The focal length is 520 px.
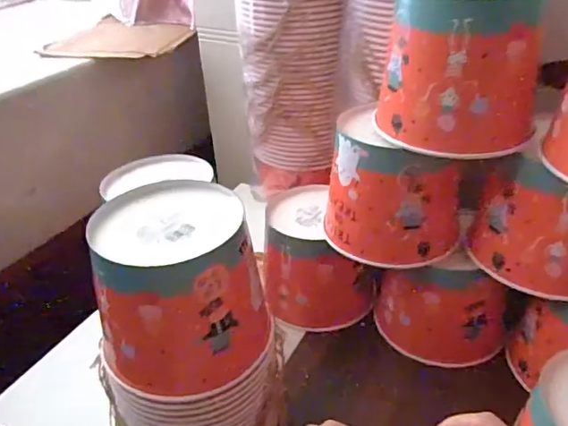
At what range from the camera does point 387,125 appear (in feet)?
1.730

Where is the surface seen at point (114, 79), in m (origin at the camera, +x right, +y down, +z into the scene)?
(-0.330, -0.261, 1.010)

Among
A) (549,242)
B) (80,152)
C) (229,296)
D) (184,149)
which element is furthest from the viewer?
(184,149)

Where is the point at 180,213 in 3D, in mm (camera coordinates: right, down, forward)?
(-94, 0, 470)

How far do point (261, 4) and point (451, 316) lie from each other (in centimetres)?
44.9

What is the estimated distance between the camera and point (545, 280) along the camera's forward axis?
0.507 metres

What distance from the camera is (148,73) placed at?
3.400 feet

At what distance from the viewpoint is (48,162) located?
98.8 centimetres

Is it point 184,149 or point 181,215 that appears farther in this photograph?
point 184,149

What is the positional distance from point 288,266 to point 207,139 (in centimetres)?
58.1

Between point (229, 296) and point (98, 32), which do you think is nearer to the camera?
point (229, 296)

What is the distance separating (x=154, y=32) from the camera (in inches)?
45.55

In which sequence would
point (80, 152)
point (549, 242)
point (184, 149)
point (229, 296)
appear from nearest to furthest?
point (229, 296) → point (549, 242) → point (80, 152) → point (184, 149)

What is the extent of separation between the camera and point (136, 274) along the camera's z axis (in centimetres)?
39.8

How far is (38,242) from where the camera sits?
39.45 inches

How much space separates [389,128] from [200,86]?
657mm

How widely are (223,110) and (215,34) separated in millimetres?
159

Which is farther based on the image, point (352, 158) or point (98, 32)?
point (98, 32)

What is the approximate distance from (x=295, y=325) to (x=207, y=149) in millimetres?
607

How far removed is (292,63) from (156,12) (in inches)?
23.83

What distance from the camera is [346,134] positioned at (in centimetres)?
54.5

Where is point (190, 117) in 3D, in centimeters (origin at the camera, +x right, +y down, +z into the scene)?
(-20.4, -20.7, 112.3)

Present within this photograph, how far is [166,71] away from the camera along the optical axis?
1044mm
